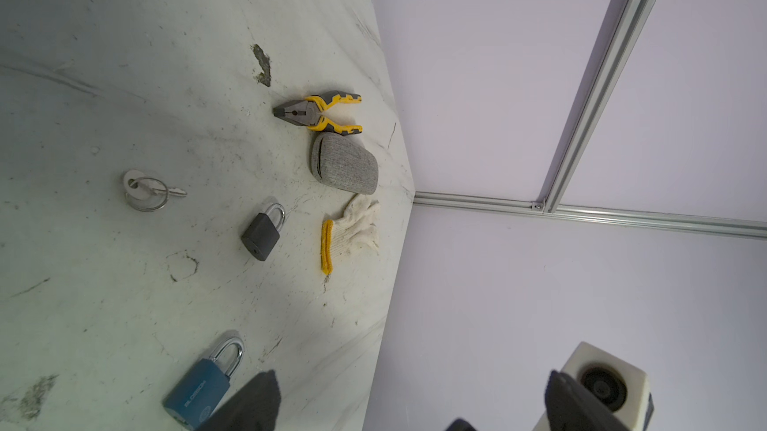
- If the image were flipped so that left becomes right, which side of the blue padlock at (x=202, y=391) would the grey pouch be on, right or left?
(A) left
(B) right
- A
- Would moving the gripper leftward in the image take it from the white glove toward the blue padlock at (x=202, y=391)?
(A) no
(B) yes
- B
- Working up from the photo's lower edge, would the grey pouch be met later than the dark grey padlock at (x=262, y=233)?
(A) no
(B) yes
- B
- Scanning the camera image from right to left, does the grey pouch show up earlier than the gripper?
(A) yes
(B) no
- B
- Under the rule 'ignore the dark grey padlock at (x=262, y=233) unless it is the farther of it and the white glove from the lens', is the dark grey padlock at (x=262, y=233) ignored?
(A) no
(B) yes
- B
